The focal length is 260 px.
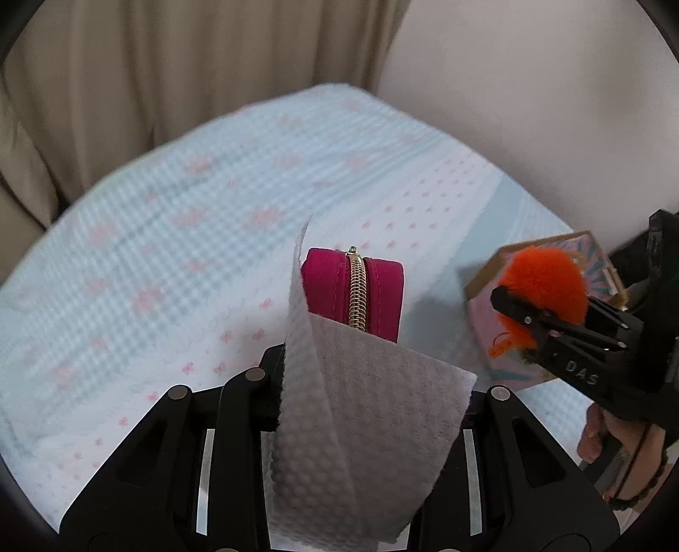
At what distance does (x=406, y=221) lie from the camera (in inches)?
16.08

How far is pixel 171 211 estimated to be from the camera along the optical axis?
0.356 meters

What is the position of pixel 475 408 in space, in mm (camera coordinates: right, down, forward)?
(42, 46, 65)

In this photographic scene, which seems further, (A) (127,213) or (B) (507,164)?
(B) (507,164)

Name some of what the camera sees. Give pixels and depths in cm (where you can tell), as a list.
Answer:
- pompom (542, 289): 13.7 cm
- white embossed tissue (364, 429): 5.8 cm
- magenta zip pouch (354, 292): 10.1 cm
- cardboard box (487, 289)

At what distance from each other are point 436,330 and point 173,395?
0.309 metres

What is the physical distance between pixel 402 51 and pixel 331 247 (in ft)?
2.552

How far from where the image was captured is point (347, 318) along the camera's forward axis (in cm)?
9.8

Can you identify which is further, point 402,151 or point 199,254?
point 402,151

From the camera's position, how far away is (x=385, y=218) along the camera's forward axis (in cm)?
40.5

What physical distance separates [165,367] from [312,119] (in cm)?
51.8

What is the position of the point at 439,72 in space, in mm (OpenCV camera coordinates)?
(316, -600, 630)

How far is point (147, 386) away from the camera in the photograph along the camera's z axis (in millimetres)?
217

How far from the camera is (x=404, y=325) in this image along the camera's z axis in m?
0.311

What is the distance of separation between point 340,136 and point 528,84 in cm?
57.8

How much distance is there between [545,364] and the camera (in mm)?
106

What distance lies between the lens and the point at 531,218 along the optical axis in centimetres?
48.3

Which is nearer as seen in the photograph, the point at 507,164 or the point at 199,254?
the point at 199,254
